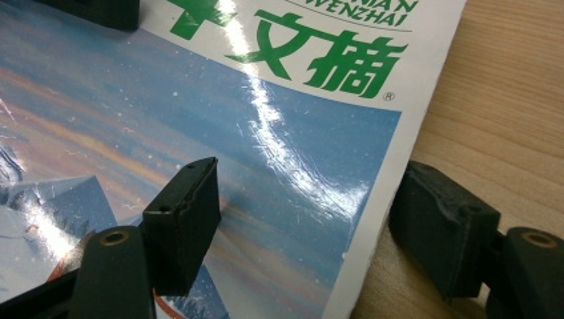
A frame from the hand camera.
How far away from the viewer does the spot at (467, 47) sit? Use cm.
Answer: About 12.7 cm from the camera.
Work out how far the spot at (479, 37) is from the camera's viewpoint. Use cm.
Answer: Approximately 12.8 cm.
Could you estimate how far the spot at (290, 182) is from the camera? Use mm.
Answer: About 92 mm.
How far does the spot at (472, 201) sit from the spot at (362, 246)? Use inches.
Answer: approx 1.2 in
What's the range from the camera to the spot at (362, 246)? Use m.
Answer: About 0.080 m.
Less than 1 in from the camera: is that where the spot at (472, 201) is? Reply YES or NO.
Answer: NO
